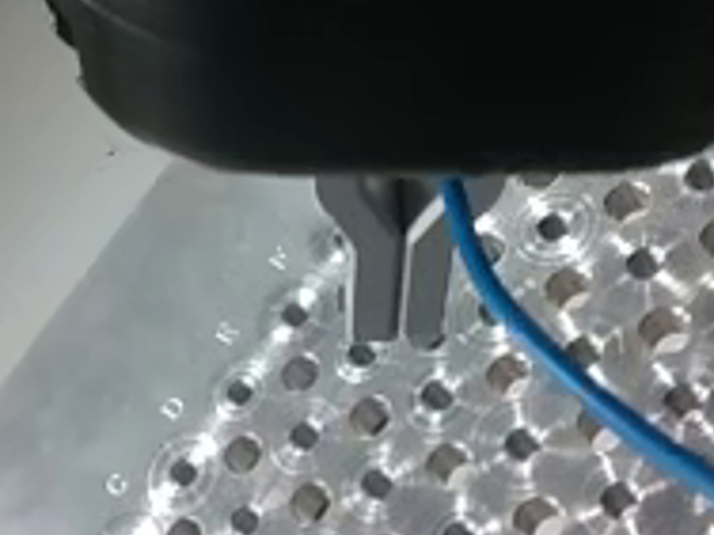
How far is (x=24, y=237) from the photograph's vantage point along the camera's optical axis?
4.524ft

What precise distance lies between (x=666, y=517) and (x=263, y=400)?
0.272ft

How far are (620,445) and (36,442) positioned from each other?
12.9 cm

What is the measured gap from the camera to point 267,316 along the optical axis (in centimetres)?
24.2

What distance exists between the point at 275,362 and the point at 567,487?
68 millimetres

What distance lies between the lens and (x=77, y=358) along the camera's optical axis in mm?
260

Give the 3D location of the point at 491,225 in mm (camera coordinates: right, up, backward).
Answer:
(27, 8, -229)

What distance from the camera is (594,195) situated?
8.69 inches

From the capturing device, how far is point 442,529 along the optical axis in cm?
20.1

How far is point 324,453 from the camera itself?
21.9 cm

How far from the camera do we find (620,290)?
0.21 meters

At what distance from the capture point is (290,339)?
9.31 inches

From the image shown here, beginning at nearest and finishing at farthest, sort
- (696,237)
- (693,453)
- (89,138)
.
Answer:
(693,453) → (696,237) → (89,138)

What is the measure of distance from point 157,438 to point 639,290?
102 mm

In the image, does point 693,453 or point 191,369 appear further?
point 191,369

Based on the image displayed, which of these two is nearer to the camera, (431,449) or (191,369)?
(431,449)

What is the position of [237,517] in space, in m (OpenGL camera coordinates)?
(-0.023, -0.048, -0.220)

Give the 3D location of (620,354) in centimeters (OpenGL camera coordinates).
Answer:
(4.6, -1.5, -20.2)

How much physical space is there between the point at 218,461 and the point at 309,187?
0.209 ft

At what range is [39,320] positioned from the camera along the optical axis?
1.30m

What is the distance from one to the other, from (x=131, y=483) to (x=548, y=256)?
9.6 centimetres

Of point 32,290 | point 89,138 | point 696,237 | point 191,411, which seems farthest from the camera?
point 89,138

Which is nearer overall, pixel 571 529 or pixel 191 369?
pixel 571 529
